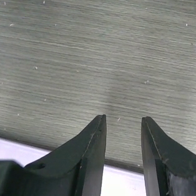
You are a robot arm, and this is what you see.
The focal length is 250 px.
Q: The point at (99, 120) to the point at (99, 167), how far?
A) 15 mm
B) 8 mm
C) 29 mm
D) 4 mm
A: C
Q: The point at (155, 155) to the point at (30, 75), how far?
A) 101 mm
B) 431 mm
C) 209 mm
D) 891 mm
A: C
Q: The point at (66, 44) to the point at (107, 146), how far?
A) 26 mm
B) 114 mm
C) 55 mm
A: B
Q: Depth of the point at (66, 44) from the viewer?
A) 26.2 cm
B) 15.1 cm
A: A
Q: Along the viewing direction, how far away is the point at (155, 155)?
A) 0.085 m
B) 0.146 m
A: A
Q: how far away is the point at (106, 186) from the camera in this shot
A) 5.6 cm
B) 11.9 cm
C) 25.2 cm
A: C
